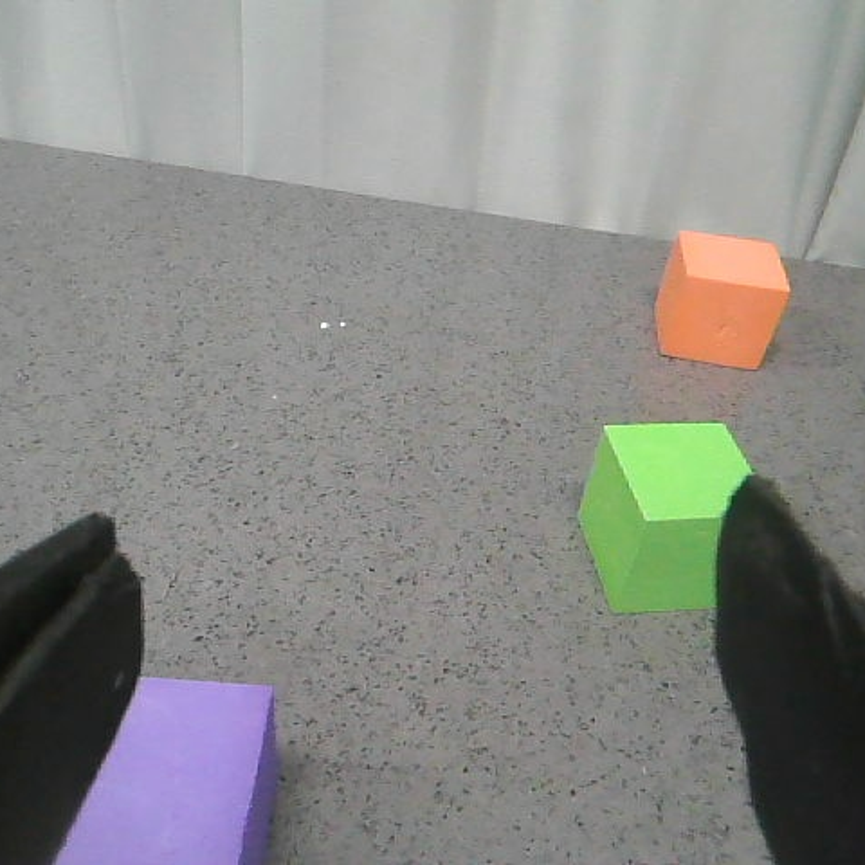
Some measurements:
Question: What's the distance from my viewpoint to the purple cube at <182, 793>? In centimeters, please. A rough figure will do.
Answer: Around 26 cm.

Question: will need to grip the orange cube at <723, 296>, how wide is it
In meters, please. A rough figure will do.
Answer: 0.08 m, roughly.

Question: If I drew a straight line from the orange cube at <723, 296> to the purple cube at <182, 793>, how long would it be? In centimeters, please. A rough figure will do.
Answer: ~41 cm

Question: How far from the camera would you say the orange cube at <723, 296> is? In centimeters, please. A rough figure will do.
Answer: It's roughly 53 cm from the lens.

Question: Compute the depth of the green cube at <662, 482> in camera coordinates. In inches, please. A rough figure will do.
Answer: It's 15 in away.

